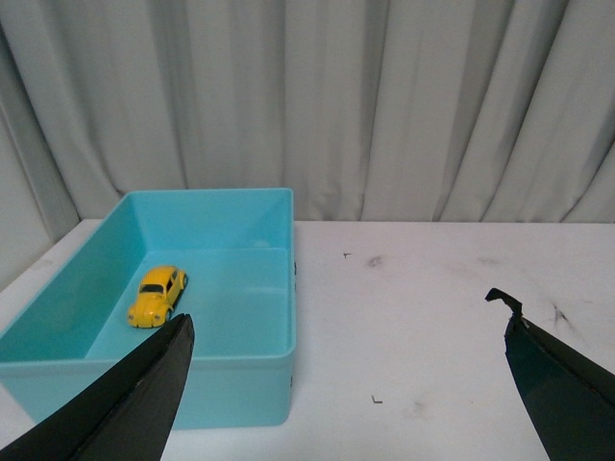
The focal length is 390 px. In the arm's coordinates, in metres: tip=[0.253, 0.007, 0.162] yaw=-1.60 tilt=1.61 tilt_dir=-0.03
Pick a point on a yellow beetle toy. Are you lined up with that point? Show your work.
Yellow beetle toy: pixel (159, 295)
Going straight down, the gripper lands: below the image
Offset right in the image ≈ -0.178 m
Offset up in the image ≈ 0.286 m
Image right, in the arm's axes = (cos(yaw), sin(yaw)) = (cos(-1.60), sin(-1.60)) = (-0.029, -1.000)
Image up, in the arm's axes = (-sin(yaw), cos(yaw)) = (1.000, -0.029)
Move = offset right · image right + offset up · image up = -0.178 · (-0.029, -1.000) + 0.286 · (1.000, -0.029) = (0.291, 0.170) m
Goal = tip + move = (0.253, 0.007) + (0.291, 0.170) = (0.544, 0.177) m
Distance to move = √(0.291² + 0.170²) = 0.337 m
Lined up (within 0.02 m)? 0.337 ≥ 0.02, so no
